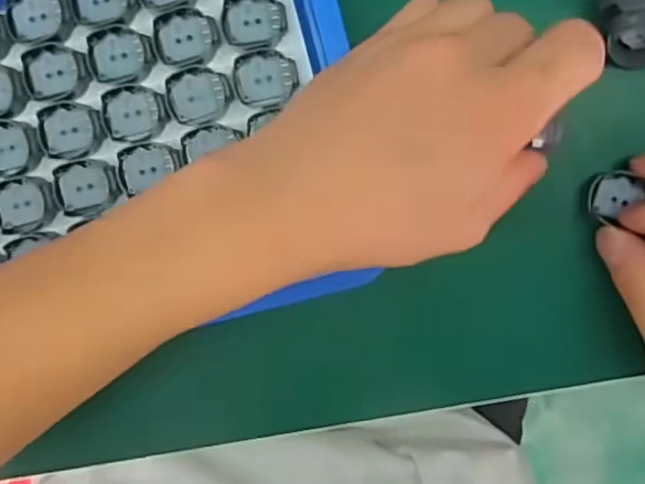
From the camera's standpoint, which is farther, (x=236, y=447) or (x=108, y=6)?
(x=236, y=447)

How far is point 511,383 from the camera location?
1.067 ft

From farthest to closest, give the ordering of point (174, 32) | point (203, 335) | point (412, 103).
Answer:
point (203, 335) > point (174, 32) > point (412, 103)

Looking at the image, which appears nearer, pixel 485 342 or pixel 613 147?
pixel 613 147

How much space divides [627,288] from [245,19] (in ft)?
0.651

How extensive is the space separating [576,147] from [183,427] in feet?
0.738

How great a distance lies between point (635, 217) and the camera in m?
0.257

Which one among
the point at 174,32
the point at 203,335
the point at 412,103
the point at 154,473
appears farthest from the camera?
the point at 154,473

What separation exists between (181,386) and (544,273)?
0.601 feet

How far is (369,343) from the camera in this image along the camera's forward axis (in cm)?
33.7

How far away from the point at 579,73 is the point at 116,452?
9.58 inches

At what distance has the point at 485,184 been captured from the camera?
0.205 meters

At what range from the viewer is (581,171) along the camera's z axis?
29.1 centimetres

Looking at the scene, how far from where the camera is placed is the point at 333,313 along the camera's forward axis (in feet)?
1.094

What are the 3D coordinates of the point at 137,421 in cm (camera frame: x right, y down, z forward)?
(-8.2, 7.9, 29.1)

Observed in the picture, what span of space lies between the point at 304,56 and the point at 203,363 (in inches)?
5.96

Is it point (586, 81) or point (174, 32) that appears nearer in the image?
point (586, 81)

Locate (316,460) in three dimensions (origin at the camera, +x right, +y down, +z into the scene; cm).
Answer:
(-0.3, 12.3, 37.5)

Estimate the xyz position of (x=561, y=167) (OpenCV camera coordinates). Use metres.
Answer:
(0.115, -0.036, 0.297)

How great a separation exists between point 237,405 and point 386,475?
0.107 m

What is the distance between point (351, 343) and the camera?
33.6 cm

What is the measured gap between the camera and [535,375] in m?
0.320

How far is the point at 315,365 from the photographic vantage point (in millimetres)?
332
